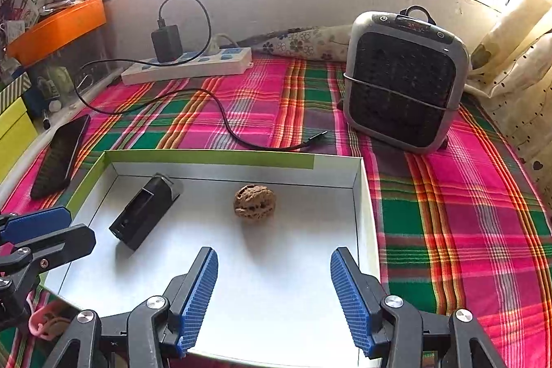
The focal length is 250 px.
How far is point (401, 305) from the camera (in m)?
0.071
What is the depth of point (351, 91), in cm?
22.6
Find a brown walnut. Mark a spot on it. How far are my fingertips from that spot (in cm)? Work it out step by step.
Where the fingertips would meet: pixel (274, 258), depth ≈ 12.9 cm
Brown walnut: pixel (254, 200), depth ≈ 17.4 cm
Ahead = object depth − fingertip depth = 17.4 − 12.9 = 4.5 cm
Right of the fingertips ≈ -1.3 cm
Down from the fingertips ≈ -2.9 cm
Straight-line distance = √(ahead² + right² + down²) = √(4.5² + (-1.3)² + (-2.9)²) = 5.5 cm
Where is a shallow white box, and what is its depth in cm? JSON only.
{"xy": [143, 279], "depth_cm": 15.9}
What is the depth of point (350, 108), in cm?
23.9
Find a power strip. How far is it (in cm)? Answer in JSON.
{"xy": [188, 68], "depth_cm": 37.7}
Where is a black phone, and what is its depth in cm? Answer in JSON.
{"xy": [62, 156], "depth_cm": 25.6}
